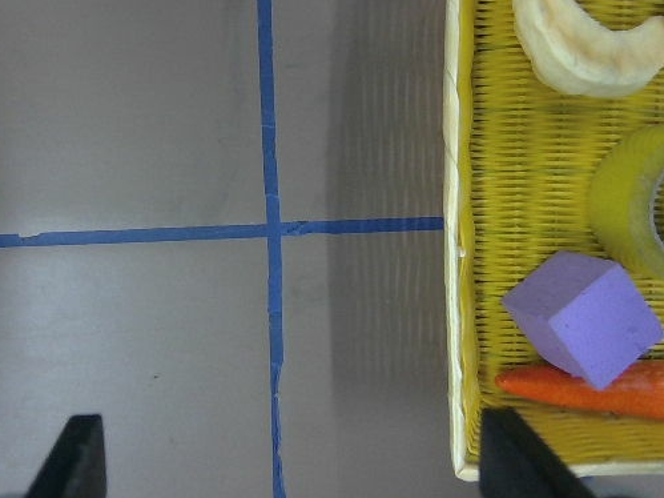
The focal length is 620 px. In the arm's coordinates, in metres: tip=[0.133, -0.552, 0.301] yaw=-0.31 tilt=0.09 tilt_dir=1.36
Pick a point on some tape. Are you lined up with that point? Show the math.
Tape: at (631, 173)
Going straight down, the gripper lands at: (263, 267)
Error right in the image ≈ 0.242 m
Error up in the image ≈ 0.064 m
Image right, in the arm's axes = (cos(yaw), sin(yaw)) = (cos(-0.31), sin(-0.31)) = (0.952, -0.305)
Image up, in the arm's axes = (-sin(yaw), cos(yaw)) = (0.305, 0.952)
Move = error right × image right + error up × image up = 0.242 × (0.952, -0.305) + 0.064 × (0.305, 0.952) = (0.250, -0.013) m
Target = tip + move = (0.133, -0.552) + (0.250, -0.013) = (0.383, -0.565) m
Length of the move = √(0.250² + (-0.013)²) = 0.250 m
Lined up (within 0.02 m)? 0.250 ≥ 0.02, so no
